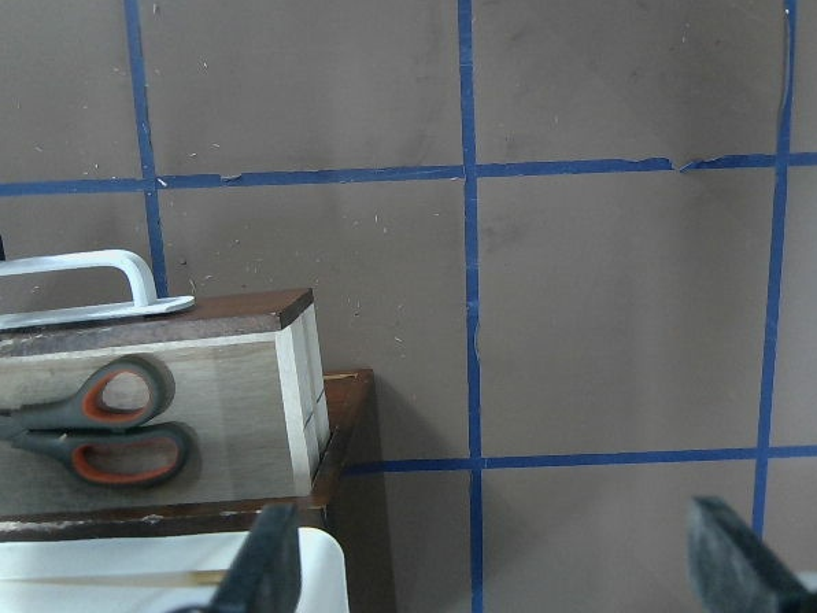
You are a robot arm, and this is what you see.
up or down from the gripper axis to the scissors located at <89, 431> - Down.
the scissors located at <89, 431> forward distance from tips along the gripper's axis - 7.4 inches.
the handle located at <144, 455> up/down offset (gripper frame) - 2.3 inches down.
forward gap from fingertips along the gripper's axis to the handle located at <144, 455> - 7.6 inches.
